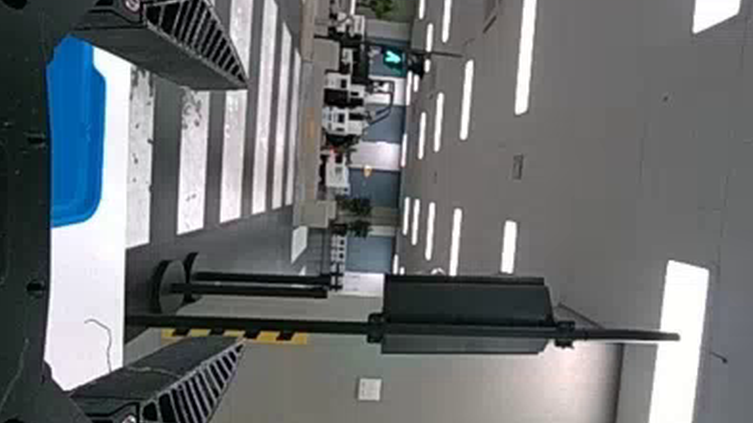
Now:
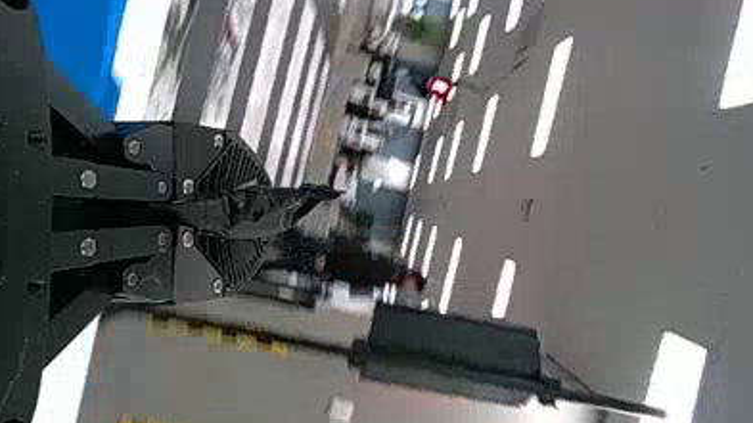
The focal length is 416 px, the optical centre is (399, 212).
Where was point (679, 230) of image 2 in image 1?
[667, 161]
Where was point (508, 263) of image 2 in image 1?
[509, 224]
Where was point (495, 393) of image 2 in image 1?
[512, 345]
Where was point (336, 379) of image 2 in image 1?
[358, 359]
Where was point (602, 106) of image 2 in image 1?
[577, 52]
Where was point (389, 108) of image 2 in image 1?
[367, 92]
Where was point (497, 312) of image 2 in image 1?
[505, 270]
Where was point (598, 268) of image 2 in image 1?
[596, 212]
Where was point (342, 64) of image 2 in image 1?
[312, 54]
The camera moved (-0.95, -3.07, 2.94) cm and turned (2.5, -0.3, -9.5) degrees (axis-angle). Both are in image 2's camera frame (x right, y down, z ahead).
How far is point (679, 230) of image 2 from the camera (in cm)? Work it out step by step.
Same point in image 1: (667, 161)
Lens distortion: small
Without the rotation = (667, 161) rotated by (-2.5, 0.3, 9.5) degrees = (673, 224)
Parallax in x = 673 - 679 = -6 px, too small to triangulate
Depth by eye ≈ 208.2 cm
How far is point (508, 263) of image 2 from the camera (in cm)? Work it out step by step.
Same point in image 1: (509, 224)
Lens distortion: small
Without the rotation = (509, 224) rotated by (-2.5, 0.3, 9.5) degrees = (507, 260)
Parallax in y = 260 - 263 = -3 px, too small to triangulate
Depth by eye ≈ 415.6 cm
